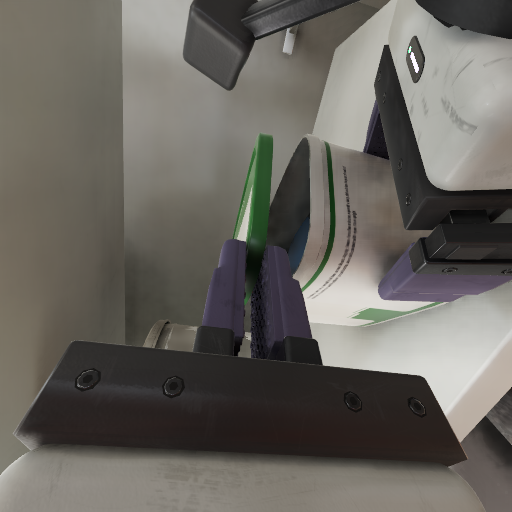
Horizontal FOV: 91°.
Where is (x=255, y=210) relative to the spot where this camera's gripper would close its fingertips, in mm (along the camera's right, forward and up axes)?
(3, -7, 30)

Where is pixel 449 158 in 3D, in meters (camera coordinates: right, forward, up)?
(0.054, 0.070, 0.027)

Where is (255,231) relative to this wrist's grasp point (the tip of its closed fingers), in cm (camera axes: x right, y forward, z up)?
(0.3, -1.0, 2.0)

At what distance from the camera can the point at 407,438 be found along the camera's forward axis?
5.8cm

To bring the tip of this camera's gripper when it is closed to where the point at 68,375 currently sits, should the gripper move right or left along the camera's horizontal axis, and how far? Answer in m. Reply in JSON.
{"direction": "left", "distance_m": 0.036}

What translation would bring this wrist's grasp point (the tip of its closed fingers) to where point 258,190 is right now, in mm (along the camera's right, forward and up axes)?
(5, -1, 42)

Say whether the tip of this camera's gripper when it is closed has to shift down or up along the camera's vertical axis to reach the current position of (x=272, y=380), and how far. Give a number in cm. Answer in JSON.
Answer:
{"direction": "down", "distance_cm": 2.3}

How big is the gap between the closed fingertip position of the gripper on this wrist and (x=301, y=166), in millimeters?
111

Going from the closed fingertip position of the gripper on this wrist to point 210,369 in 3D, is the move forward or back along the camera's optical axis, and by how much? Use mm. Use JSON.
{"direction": "back", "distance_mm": 70}

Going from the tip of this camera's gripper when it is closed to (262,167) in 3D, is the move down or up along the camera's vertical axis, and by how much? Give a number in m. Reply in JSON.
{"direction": "up", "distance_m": 0.056}

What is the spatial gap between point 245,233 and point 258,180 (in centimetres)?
3.3

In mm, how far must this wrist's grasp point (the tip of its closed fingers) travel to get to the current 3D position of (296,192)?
122

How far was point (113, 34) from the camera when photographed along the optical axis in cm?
43.7

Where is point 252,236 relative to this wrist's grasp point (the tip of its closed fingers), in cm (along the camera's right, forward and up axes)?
(0.2, -1.1, 1.7)

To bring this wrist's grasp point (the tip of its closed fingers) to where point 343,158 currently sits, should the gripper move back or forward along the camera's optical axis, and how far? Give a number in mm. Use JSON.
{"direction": "forward", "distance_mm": 23}

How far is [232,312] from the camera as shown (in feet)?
0.274

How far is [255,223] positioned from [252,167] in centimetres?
7.4

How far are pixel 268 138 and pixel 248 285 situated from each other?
8.9cm

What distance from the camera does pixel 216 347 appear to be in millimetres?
71

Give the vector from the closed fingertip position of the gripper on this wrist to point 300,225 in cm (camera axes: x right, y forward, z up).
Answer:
(5.2, 14.1, 4.1)
